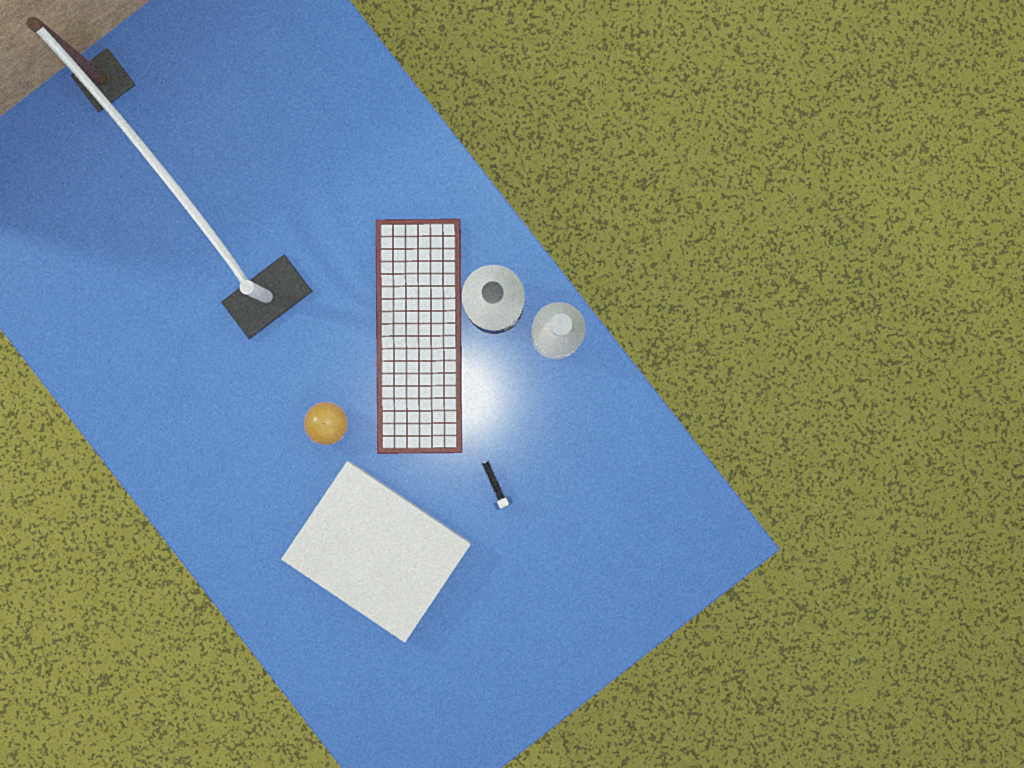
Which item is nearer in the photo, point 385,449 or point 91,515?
point 385,449

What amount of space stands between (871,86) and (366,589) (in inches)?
56.68

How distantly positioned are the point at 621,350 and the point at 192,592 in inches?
43.15

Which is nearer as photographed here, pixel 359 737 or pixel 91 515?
pixel 359 737

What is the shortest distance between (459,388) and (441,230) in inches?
9.54

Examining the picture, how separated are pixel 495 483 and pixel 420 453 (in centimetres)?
12.3

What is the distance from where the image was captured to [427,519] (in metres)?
2.615

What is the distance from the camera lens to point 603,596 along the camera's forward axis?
104.41 inches

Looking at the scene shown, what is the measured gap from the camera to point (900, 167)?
10.851ft

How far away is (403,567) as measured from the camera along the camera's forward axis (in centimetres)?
261.4

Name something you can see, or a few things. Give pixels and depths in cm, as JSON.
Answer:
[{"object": "bolt", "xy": [496, 487], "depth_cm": 263.8}, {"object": "keyboard", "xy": [418, 336], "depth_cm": 264.5}]

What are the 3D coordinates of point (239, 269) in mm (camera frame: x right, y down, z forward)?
(-391, -164, 2489)

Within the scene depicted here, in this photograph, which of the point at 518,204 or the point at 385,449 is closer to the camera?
the point at 385,449

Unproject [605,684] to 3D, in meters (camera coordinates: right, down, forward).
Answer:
(0.143, 0.459, 2.650)

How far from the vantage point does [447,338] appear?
2642 millimetres

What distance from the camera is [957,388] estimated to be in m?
3.300

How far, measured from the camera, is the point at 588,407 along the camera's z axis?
8.718ft

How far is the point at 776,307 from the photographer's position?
3303 millimetres
